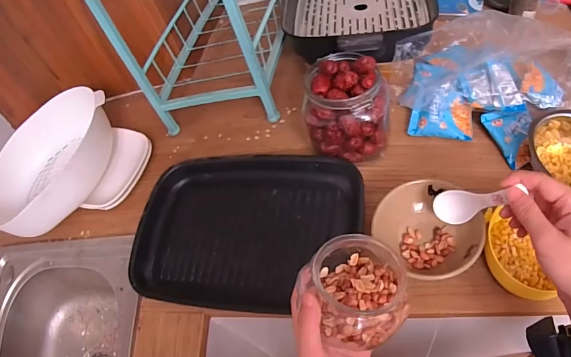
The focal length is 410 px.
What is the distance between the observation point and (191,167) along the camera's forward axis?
63.5 cm

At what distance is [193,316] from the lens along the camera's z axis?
0.519 meters

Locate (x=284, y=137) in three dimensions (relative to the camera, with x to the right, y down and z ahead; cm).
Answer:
(-0.2, -6.4, 64.9)

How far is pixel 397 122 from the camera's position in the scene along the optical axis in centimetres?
60.3

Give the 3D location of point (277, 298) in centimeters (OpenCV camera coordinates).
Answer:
(-1.2, 14.7, 49.7)

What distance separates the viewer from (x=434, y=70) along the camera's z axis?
0.617 m

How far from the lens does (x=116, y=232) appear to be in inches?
24.84

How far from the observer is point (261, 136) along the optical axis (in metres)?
0.661

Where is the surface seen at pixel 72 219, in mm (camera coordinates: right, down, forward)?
(-394, 52, 687)

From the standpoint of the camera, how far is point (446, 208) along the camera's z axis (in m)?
0.436

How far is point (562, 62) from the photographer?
1.744 feet

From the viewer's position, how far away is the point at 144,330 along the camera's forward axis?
0.526m
